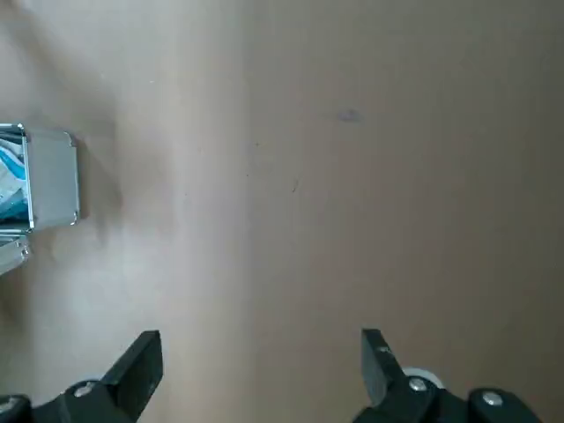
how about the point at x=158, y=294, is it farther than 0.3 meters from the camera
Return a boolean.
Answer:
True
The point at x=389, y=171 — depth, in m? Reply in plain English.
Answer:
The point at x=389, y=171 appears at a camera distance of 0.582 meters.
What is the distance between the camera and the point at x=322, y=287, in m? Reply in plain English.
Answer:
The distance between the lens and the point at x=322, y=287 is 0.611 meters.
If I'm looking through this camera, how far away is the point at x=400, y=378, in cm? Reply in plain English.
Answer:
In this image, the depth of the point at x=400, y=378 is roughly 10.2 centimeters.
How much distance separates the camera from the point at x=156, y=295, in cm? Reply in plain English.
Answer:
The point at x=156, y=295 has a depth from the camera of 63.0 centimeters.
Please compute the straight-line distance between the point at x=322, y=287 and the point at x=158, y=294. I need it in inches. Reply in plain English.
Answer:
The distance separating the point at x=322, y=287 and the point at x=158, y=294 is roughly 12.0 inches.
